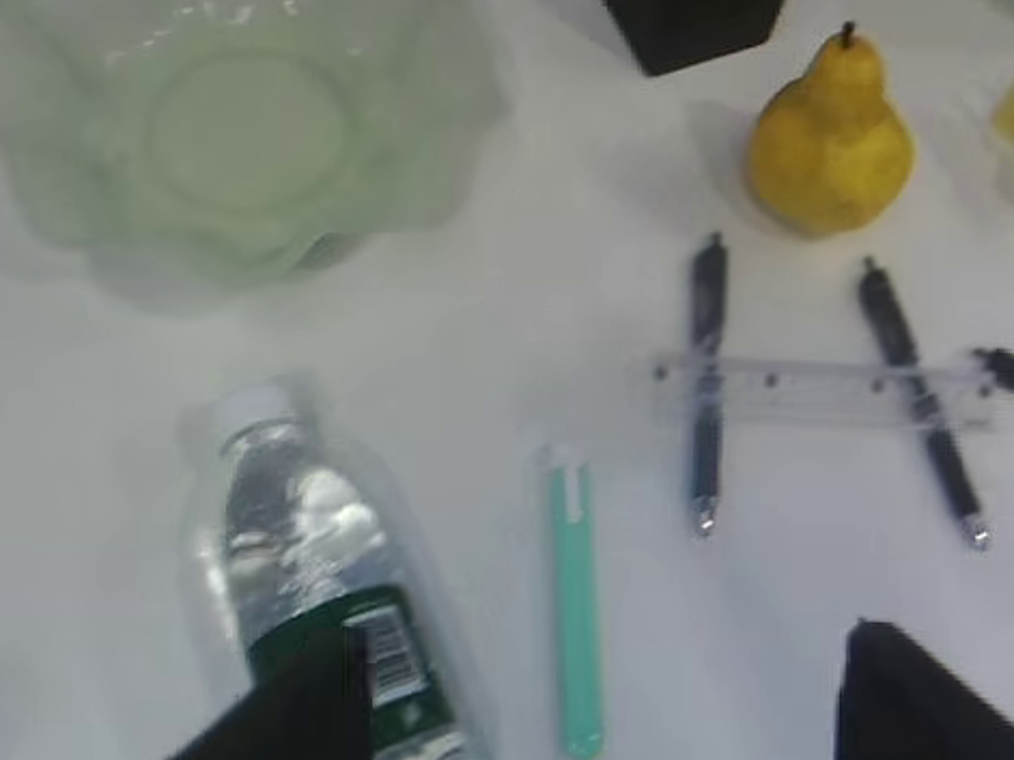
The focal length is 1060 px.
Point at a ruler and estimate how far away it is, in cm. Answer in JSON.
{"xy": [821, 390], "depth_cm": 47.6}
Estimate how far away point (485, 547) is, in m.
0.434
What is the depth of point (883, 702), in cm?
10.3
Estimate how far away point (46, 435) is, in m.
0.430
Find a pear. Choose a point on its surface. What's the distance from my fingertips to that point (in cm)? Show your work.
Where the fingertips would meet: pixel (603, 701), depth ≈ 12.0 cm
Pear: pixel (829, 141), depth ≈ 46.3 cm
Ahead = object depth - fingertip depth = 46.3 - 12.0 = 34.3 cm
Right of the fingertips ≈ 10.5 cm
Down from the fingertips ≈ -15.4 cm
Straight-line distance = sqrt(ahead^2 + right^2 + down^2) = sqrt(34.3^2 + 10.5^2 + (-15.4)^2) = 39.0 cm
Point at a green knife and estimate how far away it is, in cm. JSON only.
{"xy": [575, 603], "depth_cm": 42.4}
